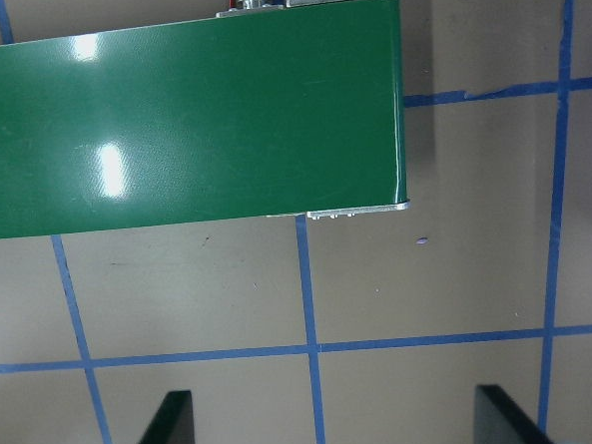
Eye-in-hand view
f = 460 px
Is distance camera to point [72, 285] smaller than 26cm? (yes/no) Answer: no
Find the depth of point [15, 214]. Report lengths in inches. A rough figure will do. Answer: around 15in
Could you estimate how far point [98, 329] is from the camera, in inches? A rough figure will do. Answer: around 19in
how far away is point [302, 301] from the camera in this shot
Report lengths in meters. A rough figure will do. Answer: around 0.47m
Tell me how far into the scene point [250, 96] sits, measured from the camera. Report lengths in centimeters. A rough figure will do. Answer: around 35cm
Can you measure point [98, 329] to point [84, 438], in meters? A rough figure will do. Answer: around 0.15m
